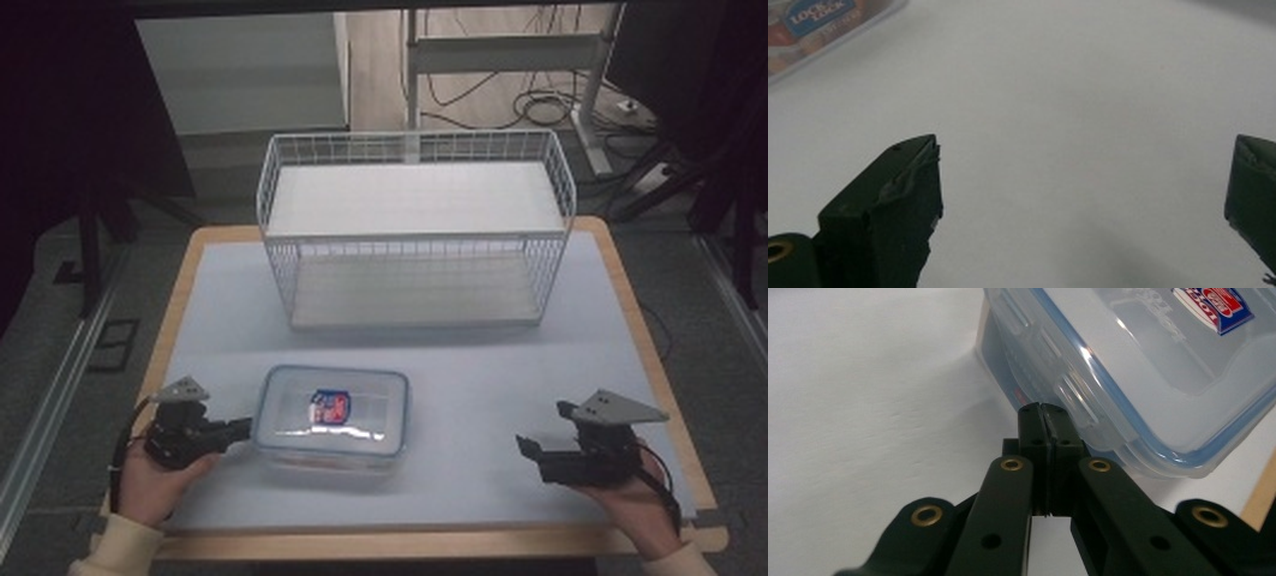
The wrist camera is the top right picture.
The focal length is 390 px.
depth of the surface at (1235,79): 18.3 cm
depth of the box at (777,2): 20.1 cm
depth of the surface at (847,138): 19.0 cm
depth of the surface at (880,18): 23.8 cm
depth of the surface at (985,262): 15.1 cm
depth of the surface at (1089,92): 19.0 cm
